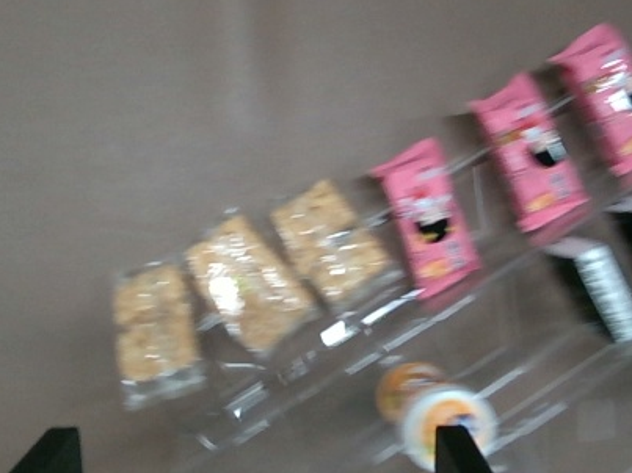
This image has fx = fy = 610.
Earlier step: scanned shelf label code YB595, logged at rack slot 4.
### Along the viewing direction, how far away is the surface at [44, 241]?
524mm

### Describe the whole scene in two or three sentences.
Three clear-wrapped packs of tan, cracker-like snacks and three pink packets are lined up diagonally along a clear plastic rack on a plain grey-brown surface. A small round container with white and orange colouring sits lower down, and a dark and white item is partly visible at the right edge. The image is blurry, and two dark gripper tips show at the bottom.

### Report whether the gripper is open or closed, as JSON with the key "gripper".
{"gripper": "open"}

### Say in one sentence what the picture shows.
A blurry view from above of packaged snacks and a small round container on a clear plastic rack, with dark gripper tips at the bottom edge.

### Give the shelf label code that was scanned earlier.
YB595

